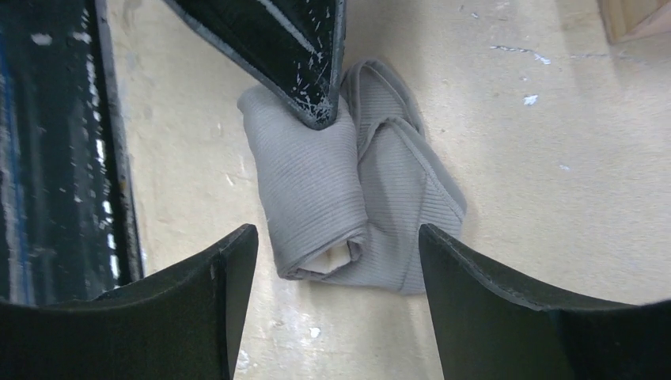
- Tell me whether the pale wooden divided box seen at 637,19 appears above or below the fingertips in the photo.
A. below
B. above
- B. above
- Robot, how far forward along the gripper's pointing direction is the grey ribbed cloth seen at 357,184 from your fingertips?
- 1.4 centimeters.
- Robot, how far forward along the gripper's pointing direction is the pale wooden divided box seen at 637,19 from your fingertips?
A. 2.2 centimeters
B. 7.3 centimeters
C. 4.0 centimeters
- B. 7.3 centimeters
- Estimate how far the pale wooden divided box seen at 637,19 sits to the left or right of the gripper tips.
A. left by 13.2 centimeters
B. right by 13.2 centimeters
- B. right by 13.2 centimeters
